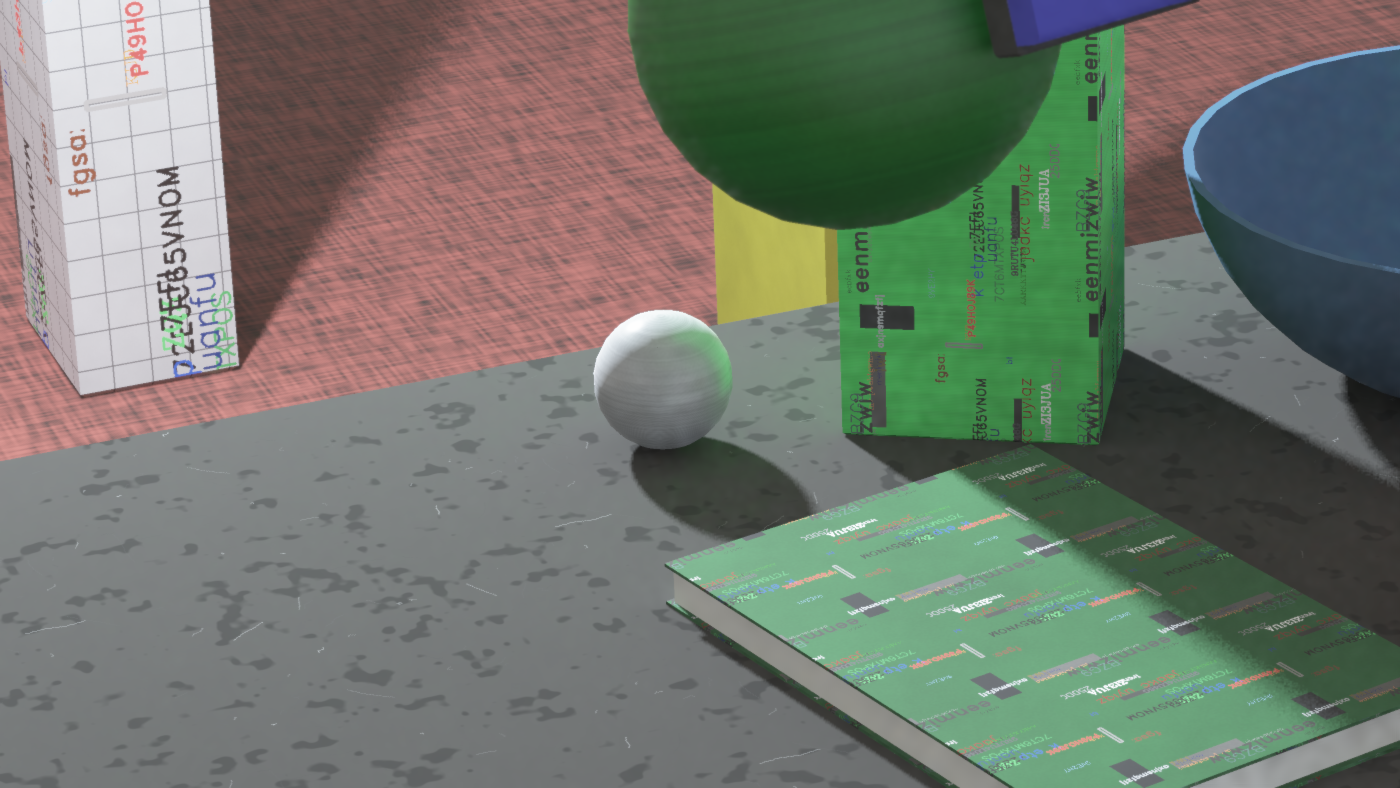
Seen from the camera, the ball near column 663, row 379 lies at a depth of 5 feet.
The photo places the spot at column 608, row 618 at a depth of 4 feet.
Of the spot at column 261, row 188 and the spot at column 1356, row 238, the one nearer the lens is the spot at column 1356, row 238.
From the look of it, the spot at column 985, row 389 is 5 feet from the camera.
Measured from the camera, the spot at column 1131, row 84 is 12 feet away.
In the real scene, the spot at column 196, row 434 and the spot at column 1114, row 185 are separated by 1 foot, point to point.
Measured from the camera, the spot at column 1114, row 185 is 5 feet away.
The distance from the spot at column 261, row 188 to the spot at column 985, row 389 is 7 feet.
